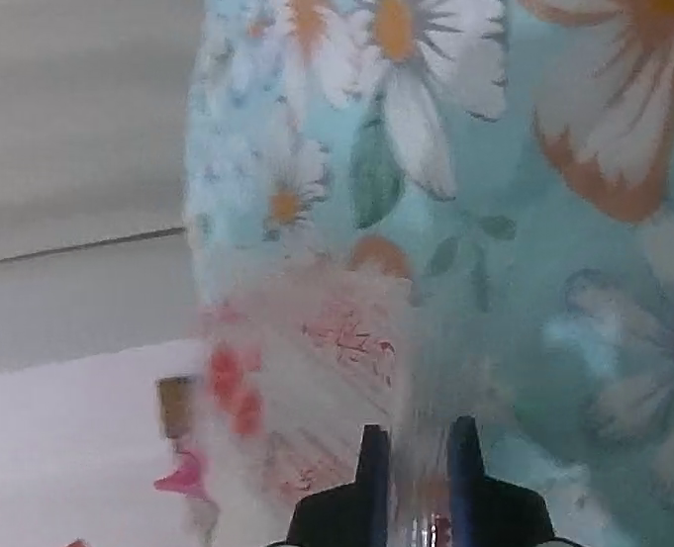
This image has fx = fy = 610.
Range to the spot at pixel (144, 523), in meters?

1.53

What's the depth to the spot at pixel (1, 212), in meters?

1.23

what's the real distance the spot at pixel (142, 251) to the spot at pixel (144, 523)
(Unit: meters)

0.74

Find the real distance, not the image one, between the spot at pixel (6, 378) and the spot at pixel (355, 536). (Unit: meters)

1.37

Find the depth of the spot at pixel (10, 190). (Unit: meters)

1.20

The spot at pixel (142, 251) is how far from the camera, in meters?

1.49

